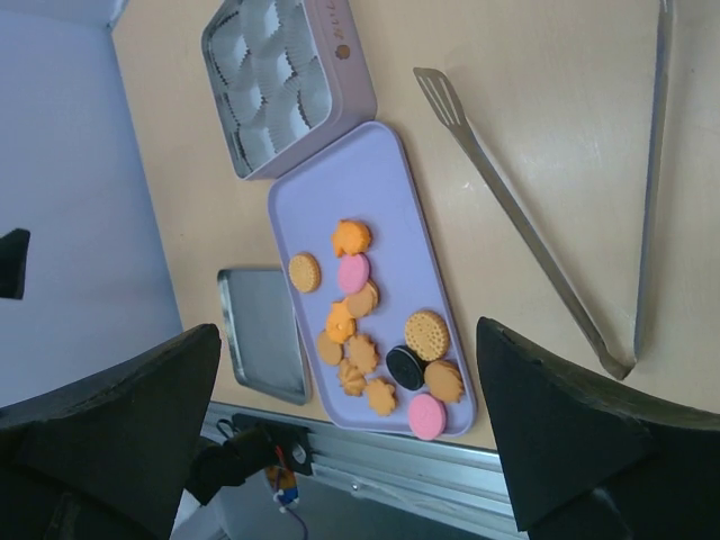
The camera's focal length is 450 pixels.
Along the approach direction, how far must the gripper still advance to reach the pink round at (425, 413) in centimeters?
9.2
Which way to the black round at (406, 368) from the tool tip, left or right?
right
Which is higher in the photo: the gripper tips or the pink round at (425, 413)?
the gripper tips
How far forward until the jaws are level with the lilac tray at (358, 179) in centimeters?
28.7
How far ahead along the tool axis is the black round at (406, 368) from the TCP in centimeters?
12.8
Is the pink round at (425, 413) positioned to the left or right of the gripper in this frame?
right
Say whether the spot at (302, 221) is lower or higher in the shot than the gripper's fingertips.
higher
